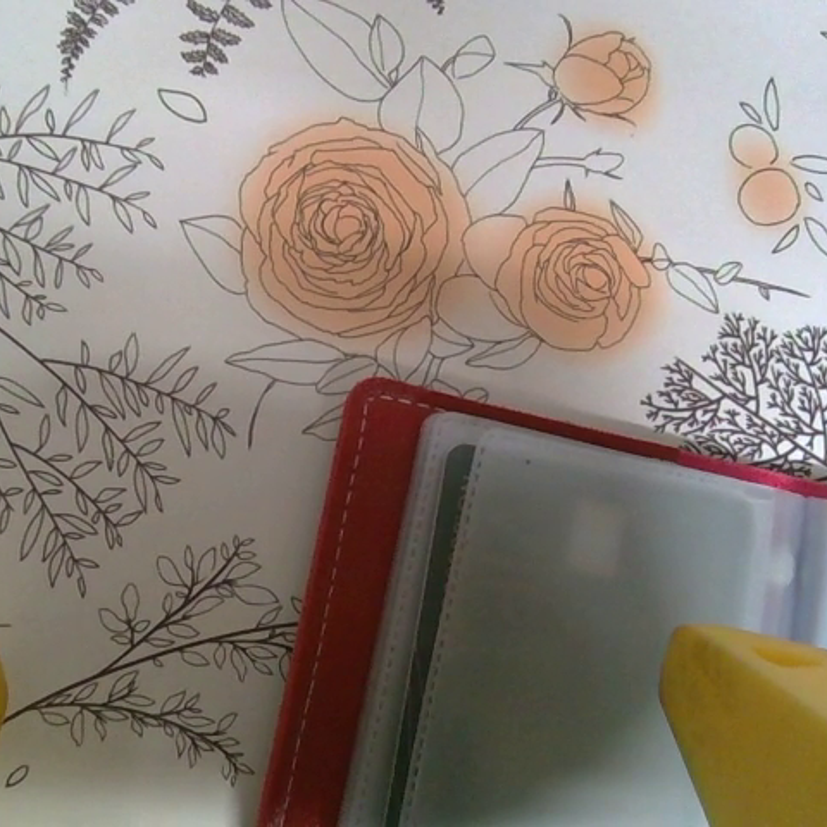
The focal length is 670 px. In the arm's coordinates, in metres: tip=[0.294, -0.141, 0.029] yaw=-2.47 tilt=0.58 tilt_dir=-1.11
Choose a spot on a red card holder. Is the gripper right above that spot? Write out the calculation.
Red card holder: pixel (386, 414)
Going straight down, the gripper lands at: (323, 642)
Error right in the picture ≈ 0.011 m
Error up in the picture ≈ 0.036 m
Picture right, in the arm's axes = (cos(yaw), sin(yaw)) = (cos(-2.47), sin(-2.47)) = (-0.783, -0.622)
Picture up, in the arm's axes = (-sin(yaw), cos(yaw)) = (0.622, -0.783)
Move = error right · picture right + error up · picture up = 0.011 · (-0.783, -0.622) + 0.036 · (0.622, -0.783) = (0.014, -0.035) m
New position = tip + move = (0.294, -0.141) + (0.014, -0.035) = (0.308, -0.176) m
Length of the move = √(0.014² + (-0.035)²) = 0.038 m
Lined up (within 0.02 m)? 0.038 ≥ 0.02, so no
